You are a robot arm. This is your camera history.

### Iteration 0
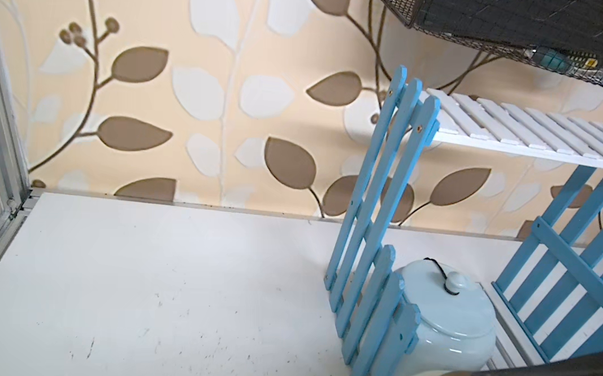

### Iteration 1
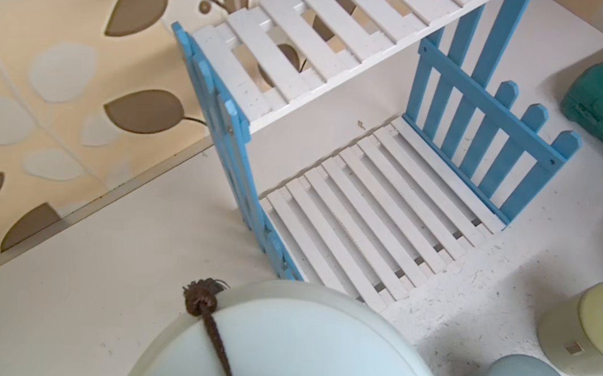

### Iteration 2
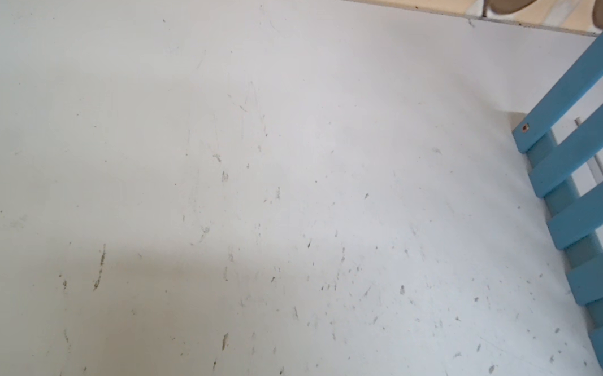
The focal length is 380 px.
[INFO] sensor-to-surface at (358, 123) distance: 29.1 centimeters.
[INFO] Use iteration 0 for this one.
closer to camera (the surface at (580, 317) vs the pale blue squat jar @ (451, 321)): The pale blue squat jar @ (451, 321).
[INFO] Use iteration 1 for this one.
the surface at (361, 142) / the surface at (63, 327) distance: 47.6 centimeters.
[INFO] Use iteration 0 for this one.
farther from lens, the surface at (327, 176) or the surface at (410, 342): The surface at (327, 176).
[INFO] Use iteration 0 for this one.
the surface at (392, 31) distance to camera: 57.2 centimeters.
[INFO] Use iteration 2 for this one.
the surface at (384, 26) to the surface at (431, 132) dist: 11.6 centimeters.
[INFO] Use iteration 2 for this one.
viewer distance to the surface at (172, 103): 26.6 centimeters.
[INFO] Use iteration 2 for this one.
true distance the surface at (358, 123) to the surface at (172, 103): 13.5 centimeters.
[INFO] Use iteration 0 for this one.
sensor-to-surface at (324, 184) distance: 68.3 centimeters.
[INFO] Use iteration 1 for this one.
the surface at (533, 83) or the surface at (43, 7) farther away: The surface at (533, 83).
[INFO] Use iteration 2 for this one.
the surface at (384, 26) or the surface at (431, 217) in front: The surface at (431, 217).
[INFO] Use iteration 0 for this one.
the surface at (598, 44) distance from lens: 44.6 centimeters.
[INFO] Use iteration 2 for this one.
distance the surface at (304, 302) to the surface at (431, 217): 10.7 centimeters.
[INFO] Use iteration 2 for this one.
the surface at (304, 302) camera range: 20.7 centimeters.
